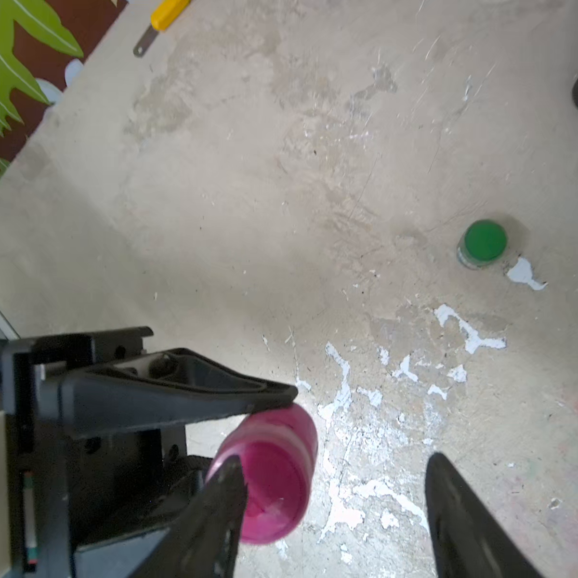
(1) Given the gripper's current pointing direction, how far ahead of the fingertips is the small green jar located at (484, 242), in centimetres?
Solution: 18.2 centimetres in the pointing direction.
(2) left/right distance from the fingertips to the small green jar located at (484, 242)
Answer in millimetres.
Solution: Close to 118 millimetres to the right.
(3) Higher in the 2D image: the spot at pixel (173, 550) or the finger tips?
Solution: In the 2D image, the finger tips appear higher than the spot at pixel (173, 550).
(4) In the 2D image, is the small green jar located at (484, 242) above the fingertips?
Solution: Yes.
